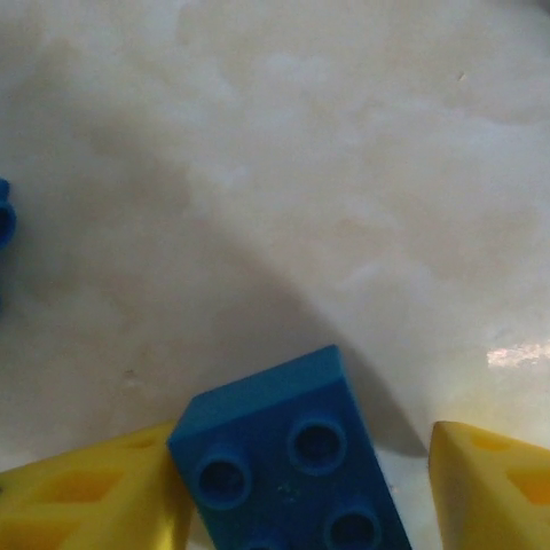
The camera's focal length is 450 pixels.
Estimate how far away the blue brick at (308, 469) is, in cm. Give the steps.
True span ≈ 3.0 cm
Opposite edges: (198, 510), (371, 447)
Apparent span = √((371 - 198)² + (510 - 447)²) = 184 px
Depth = focal length × true span / apparent span = 450 × 3.0 / 184 = 7.3 cm
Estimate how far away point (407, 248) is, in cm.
8.8
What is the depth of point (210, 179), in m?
0.086
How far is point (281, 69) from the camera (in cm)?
8.4
